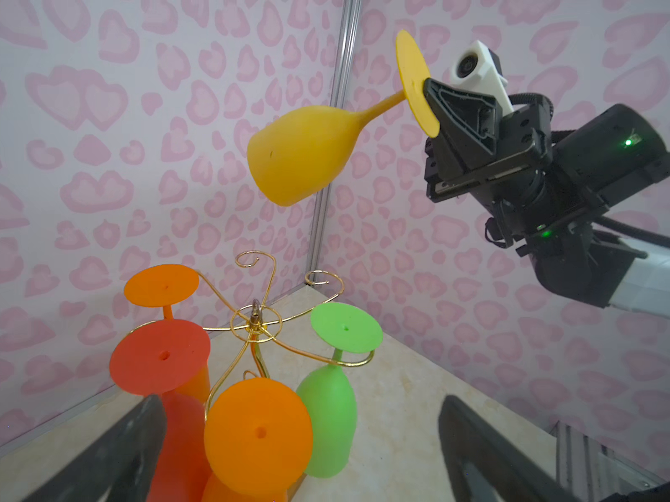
what depth is pixel (119,134) at
Give it in metres. Reply in plain English. -> Pixel (119,134) is at a depth of 0.417 meters.
Tell me: pixel (542,99) or pixel (193,124), which is nearer the camera? Reply in plain English. -> Of pixel (542,99) and pixel (193,124), the one in front from the camera's view is pixel (542,99).
Say the depth of pixel (78,172). Give it in metres. Reply in plain English. -> Pixel (78,172) appears at a camera distance of 0.386 meters.
What's the depth of pixel (69,82) in this frame? Give it in metres. Reply in plain English. -> Looking through the camera, pixel (69,82) is about 0.349 meters away.
Which lies at the greater depth: pixel (553,436) or pixel (371,328)? Reply in plain English. -> Depth comparison of pixel (553,436) and pixel (371,328): the farther is pixel (553,436).
How far from pixel (78,172) is pixel (371,328)? Give it in metres. Reply in plain English. -> The real-world distance between pixel (371,328) and pixel (78,172) is approximately 0.480 meters.
